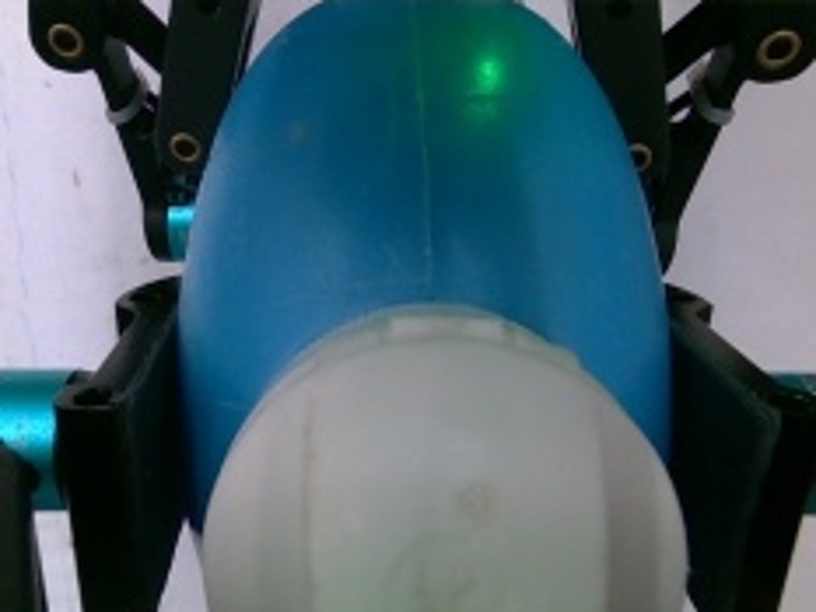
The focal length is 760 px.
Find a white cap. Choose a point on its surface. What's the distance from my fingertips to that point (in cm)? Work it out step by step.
Where the fingertips would meet: at (401, 365), depth ≈ 11.4 cm
White cap: at (446, 550), depth ≈ 5.7 cm
Ahead = object depth − fingertip depth = 5.7 − 11.4 = -5.7 cm
Right of the fingertips ≈ -0.1 cm
Down from the fingertips ≈ 1.0 cm
Distance = √(ahead² + right² + down²) = √((-5.7)² + (-0.1)² + 1.0²) = 5.8 cm
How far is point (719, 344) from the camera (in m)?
0.09
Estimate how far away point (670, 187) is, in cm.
12.1
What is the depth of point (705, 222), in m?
0.27
